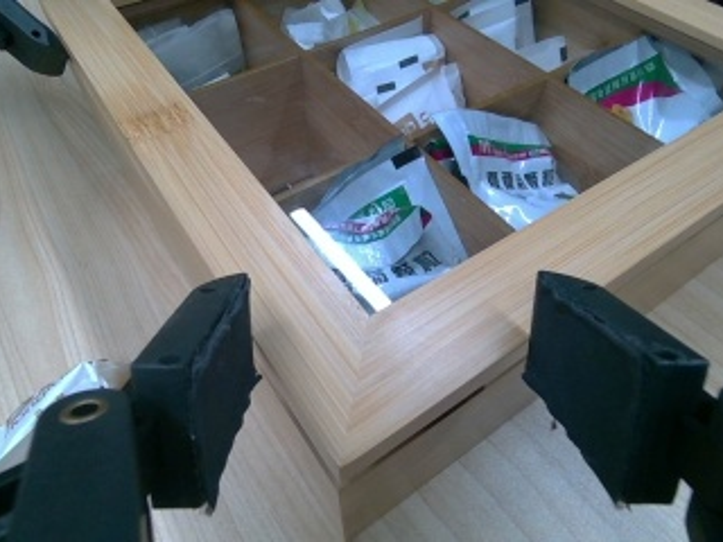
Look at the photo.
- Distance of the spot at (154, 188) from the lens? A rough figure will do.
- Around 13cm.
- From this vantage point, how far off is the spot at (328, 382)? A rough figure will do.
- The camera is 10cm from the spot at (328, 382).
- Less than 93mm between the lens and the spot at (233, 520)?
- no
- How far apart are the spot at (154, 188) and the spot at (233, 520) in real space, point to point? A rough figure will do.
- Around 11cm, point to point.
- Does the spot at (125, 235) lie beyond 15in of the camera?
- no
